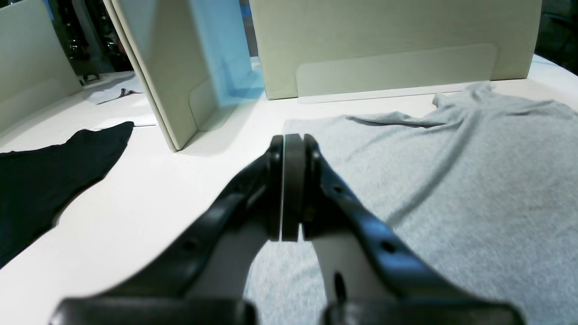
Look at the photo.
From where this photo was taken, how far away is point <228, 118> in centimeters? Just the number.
74.7
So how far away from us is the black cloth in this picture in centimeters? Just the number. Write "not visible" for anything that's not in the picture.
58.0
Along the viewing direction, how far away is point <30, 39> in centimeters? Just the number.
112.2
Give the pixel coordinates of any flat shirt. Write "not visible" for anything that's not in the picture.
<451, 180>
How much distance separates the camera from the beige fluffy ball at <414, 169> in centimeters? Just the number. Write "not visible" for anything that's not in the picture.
not visible
